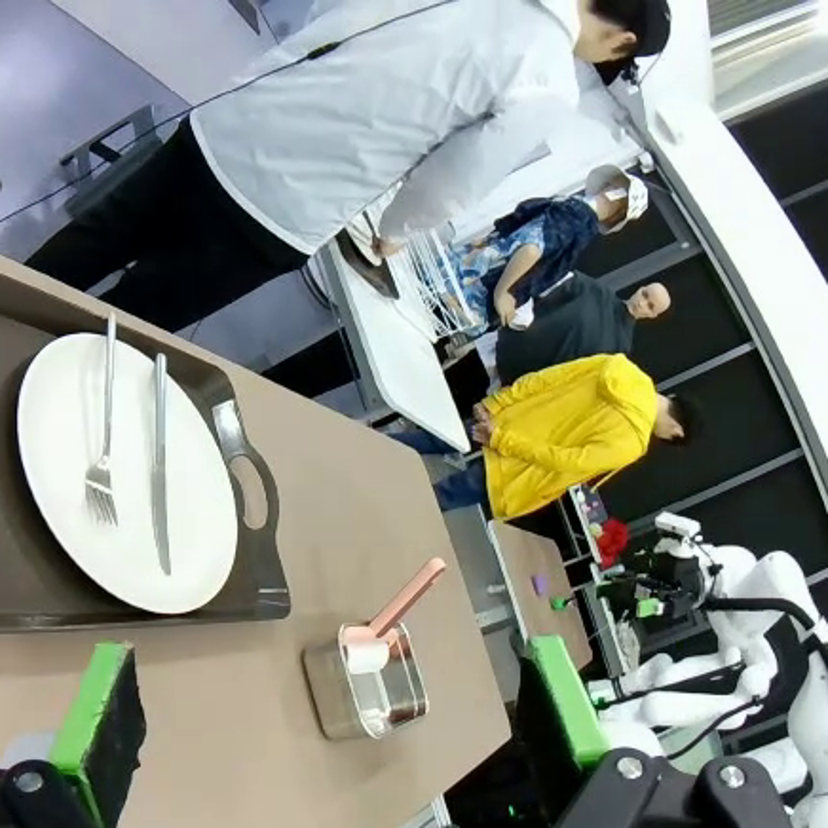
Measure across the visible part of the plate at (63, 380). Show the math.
Actual span ≈ 24.9 cm
Opposite edges: (52, 345), (202, 602)
Apparent span = sqrt((202 - 52)^2 + (602 - 345)^2) = 298 px
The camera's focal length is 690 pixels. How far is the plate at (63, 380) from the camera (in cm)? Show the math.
Distance from the camera = focal length * actual span / apparent span = 690 * 24.9 / 298 = 57.7 cm
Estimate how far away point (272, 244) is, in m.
1.122
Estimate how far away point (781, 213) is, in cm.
321.3
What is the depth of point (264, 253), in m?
1.142
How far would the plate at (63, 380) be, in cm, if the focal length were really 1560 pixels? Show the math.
Distance from the camera = focal length * actual span / apparent span = 1560 * 24.9 / 298 = 130.3 cm
